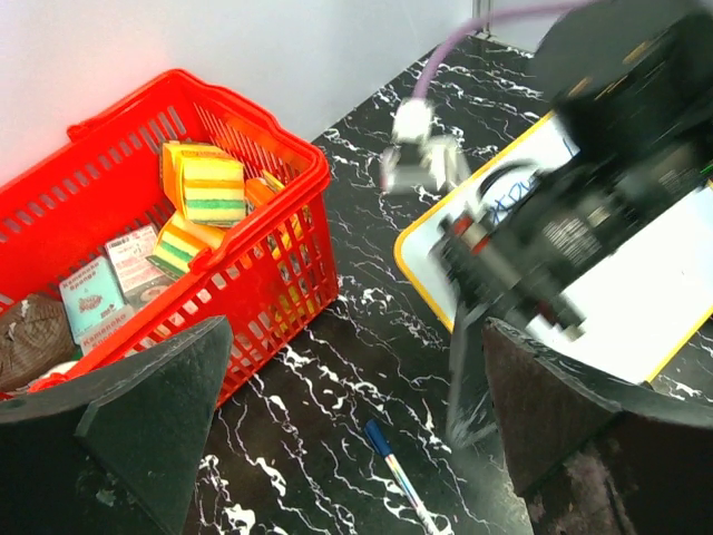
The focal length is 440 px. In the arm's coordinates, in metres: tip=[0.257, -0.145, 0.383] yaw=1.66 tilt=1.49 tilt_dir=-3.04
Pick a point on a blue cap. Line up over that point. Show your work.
Blue cap: pixel (372, 429)
Going straight down, the gripper lands at: (428, 496)
Gap right in the picture ~ -0.056 m
Gap up in the picture ~ 0.069 m
Picture right, in the arm's axes = (cos(yaw), sin(yaw)) = (cos(1.66), sin(1.66)) = (-0.089, 0.996)
Picture up, in the arm's axes = (-sin(yaw), cos(yaw)) = (-0.996, -0.089)
Move = gap right * picture right + gap up * picture up = -0.056 * (-0.089, 0.996) + 0.069 * (-0.996, -0.089) = (-0.064, -0.062) m
New position = tip + move = (0.257, -0.145) + (-0.064, -0.062) = (0.193, -0.207) m
Length of the move = sqrt((-0.064)**2 + (-0.062)**2) = 0.089 m
Lined up already (within 0.02 m)? 0.089 >= 0.02, so no
